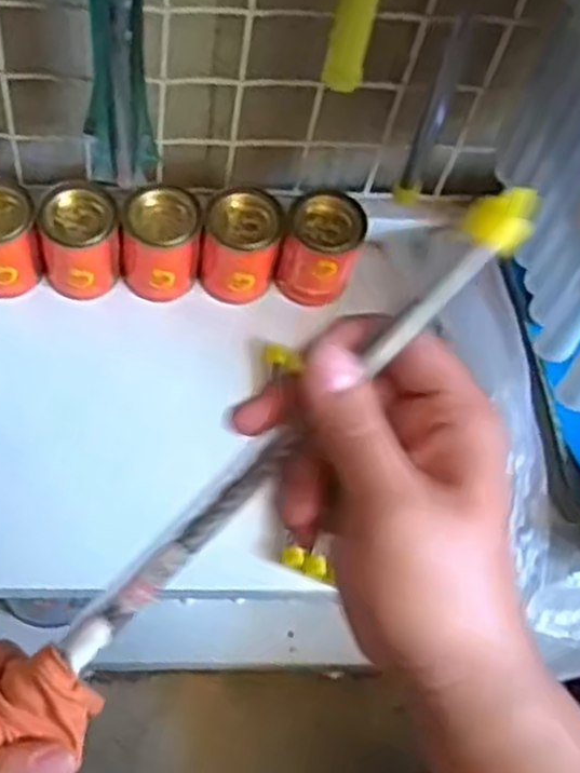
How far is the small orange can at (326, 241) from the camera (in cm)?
60.6
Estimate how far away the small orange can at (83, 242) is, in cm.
60.5
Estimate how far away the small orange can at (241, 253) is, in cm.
61.1
